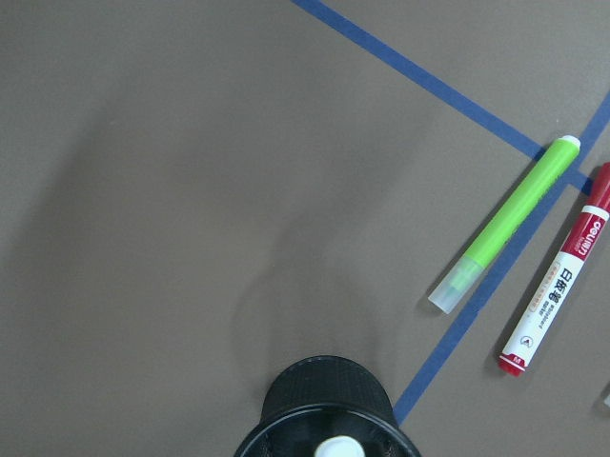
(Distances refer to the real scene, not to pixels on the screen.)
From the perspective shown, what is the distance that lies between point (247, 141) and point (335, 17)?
100 millimetres

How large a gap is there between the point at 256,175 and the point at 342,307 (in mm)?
101

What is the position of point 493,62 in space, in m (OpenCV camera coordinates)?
(0.121, -0.108, 0.284)

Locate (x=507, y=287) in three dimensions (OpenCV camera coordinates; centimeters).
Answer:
(12.8, 3.6, 27.9)

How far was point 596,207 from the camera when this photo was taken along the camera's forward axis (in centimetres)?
26.6

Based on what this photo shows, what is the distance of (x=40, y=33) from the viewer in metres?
0.297

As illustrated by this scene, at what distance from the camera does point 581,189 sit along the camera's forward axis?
0.917ft

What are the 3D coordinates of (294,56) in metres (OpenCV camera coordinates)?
(-0.007, -0.114, 0.289)

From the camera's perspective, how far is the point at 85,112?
0.962 ft

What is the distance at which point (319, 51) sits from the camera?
0.288m

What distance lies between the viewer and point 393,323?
0.279 meters

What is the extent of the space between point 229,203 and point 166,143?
0.058 m

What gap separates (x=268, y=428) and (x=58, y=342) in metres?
0.174

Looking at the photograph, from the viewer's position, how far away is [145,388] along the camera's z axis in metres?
0.283

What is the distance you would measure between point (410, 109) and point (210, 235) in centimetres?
15.2

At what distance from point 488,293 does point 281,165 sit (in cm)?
15.5

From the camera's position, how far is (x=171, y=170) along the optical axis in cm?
28.9

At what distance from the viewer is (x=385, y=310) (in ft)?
0.918
